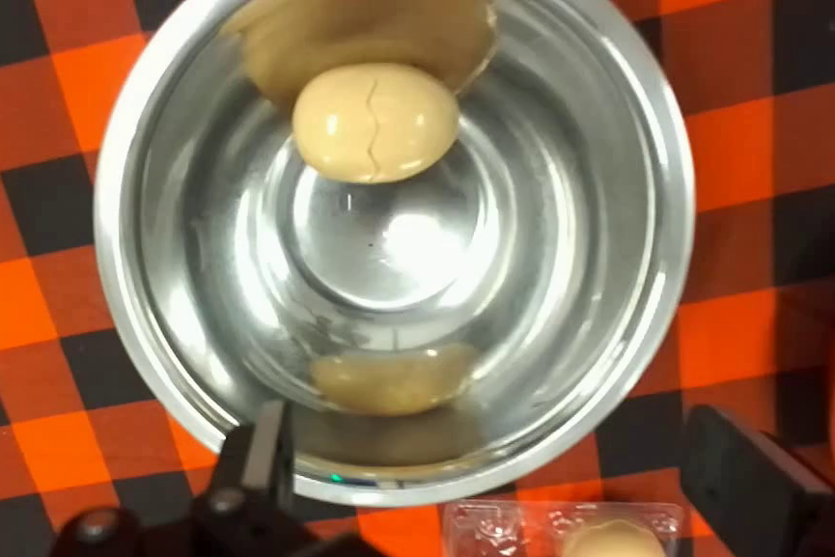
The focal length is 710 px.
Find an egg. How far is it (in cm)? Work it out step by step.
Position in the image: (375, 124)
Edge pixels: (292, 123), (459, 123)
Apparent span = 459 - 292 = 167 px
Physical span: about 6.4 cm
Depth = focal length * physical span / apparent span = 710 * 6.4 / 167 = 27.2 cm
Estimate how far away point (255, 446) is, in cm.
13.7
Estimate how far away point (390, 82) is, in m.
0.262
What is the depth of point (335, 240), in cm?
30.9
